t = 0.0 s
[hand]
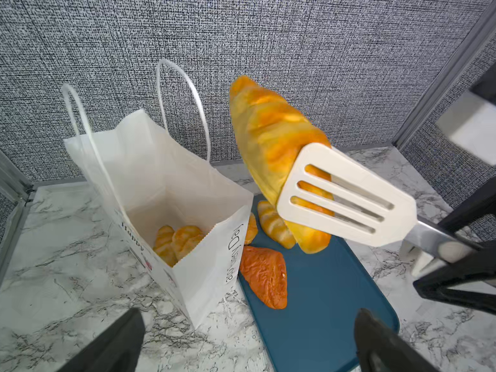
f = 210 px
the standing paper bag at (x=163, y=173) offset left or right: 0.148 m to the left.
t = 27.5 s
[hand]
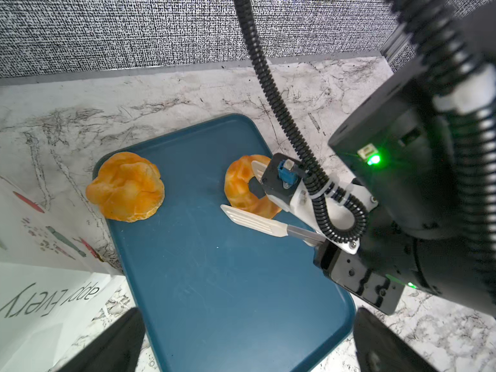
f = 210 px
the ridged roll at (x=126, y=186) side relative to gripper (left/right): Left.
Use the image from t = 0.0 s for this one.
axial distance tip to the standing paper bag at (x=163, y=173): 0.310 m.
